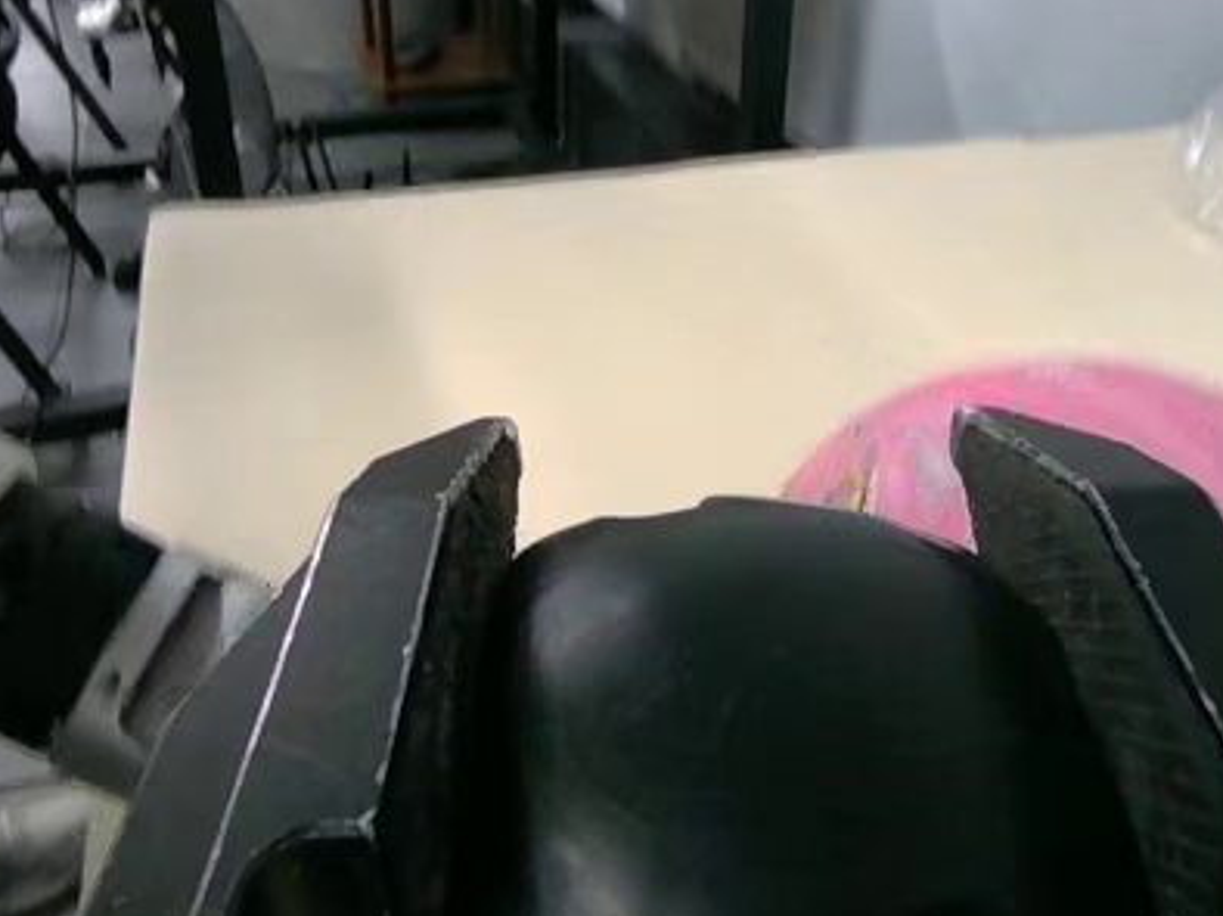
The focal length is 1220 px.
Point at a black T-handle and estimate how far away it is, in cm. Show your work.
Pixel: (743, 796)
Edge pixels: (464, 816), (1125, 816)
Size in the image = 1125 - 464 = 661 px
True size ~ 3.8 cm
Distance from the camera = focal length * true size / size in the image = 1220 * 3.8 / 661 = 7.0 cm
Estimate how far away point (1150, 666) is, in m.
0.065
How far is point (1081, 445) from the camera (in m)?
0.084
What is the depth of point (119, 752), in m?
0.291
